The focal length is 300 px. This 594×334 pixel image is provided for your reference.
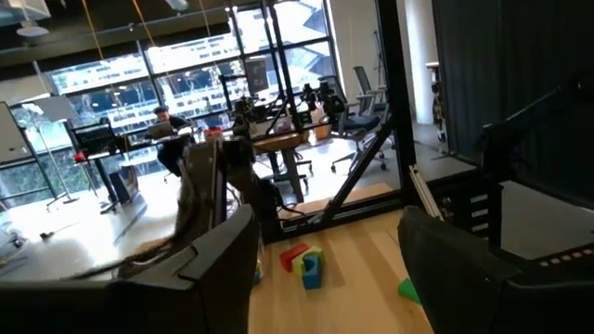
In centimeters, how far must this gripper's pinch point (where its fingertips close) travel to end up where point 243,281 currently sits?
3.8

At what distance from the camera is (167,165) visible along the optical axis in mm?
3867

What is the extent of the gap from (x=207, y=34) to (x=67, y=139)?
2208 mm

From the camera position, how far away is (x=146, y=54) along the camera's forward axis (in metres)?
3.778

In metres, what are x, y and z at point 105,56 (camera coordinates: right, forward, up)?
(-2.446, 3.739, 1.432)

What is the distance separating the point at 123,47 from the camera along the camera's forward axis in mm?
3748

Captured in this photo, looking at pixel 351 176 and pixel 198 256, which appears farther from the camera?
pixel 351 176

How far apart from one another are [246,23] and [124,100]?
71.90 inches

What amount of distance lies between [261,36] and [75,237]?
3275 millimetres

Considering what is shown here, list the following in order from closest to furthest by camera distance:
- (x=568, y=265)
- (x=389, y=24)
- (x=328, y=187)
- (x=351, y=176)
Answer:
(x=389, y=24) < (x=351, y=176) < (x=568, y=265) < (x=328, y=187)

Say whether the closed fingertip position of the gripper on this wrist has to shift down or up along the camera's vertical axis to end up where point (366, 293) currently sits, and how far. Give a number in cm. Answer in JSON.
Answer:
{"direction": "down", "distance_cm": 18.8}

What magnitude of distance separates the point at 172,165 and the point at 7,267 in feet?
6.214

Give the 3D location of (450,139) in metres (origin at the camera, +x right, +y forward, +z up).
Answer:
(1.619, 3.211, 0.326)

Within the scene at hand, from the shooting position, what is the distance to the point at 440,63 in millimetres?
3027

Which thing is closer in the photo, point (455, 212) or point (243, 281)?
point (243, 281)

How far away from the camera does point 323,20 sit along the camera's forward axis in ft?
12.774

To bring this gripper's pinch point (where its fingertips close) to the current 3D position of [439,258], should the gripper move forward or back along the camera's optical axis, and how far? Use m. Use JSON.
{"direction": "back", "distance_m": 0.030}

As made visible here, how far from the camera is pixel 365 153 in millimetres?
707

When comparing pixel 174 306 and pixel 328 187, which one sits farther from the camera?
pixel 328 187

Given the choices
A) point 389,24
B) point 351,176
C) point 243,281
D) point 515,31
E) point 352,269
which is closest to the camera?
point 243,281

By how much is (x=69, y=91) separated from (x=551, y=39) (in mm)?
4856

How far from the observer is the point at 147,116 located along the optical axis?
385.4cm

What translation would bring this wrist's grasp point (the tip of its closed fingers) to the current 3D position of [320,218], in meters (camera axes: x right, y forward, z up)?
(0.040, 0.619, -0.098)

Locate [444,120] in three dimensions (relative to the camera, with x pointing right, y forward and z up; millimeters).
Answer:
(1573, 3260, 543)

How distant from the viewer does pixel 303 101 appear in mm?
2438

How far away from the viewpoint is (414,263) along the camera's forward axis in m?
0.093

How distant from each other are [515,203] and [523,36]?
1143 mm
